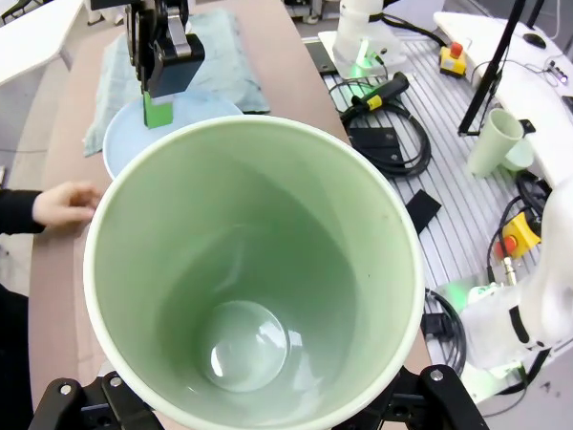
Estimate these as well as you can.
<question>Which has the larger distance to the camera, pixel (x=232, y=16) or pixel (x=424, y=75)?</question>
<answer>pixel (x=424, y=75)</answer>
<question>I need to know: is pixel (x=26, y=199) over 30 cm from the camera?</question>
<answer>yes</answer>
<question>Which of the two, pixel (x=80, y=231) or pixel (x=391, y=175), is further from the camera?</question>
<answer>pixel (x=391, y=175)</answer>
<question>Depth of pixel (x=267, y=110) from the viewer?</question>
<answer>62.9 cm</answer>
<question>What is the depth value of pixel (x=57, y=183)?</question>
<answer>56.2 cm</answer>
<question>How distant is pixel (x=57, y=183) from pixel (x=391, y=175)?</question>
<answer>68.6 cm</answer>
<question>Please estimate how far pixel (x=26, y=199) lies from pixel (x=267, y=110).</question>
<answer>45.8 cm</answer>
